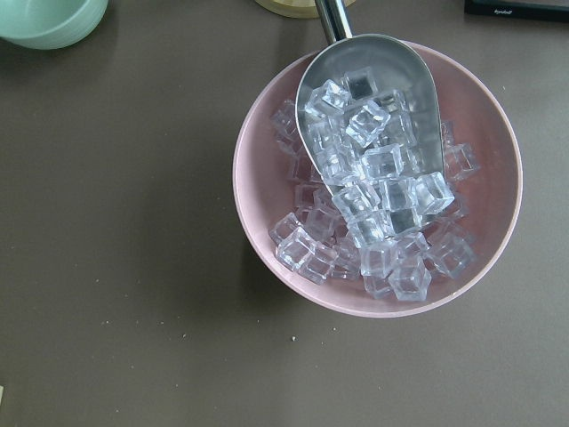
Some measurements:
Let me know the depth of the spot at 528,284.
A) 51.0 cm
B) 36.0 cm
B) 36.0 cm
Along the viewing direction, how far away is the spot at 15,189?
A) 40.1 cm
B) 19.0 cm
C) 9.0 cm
A) 40.1 cm
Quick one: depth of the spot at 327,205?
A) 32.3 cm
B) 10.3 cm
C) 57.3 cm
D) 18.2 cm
A) 32.3 cm
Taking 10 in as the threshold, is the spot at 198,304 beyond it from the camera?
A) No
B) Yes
B) Yes
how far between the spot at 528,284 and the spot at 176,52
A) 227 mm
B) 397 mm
B) 397 mm
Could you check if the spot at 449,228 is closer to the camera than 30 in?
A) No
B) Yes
B) Yes
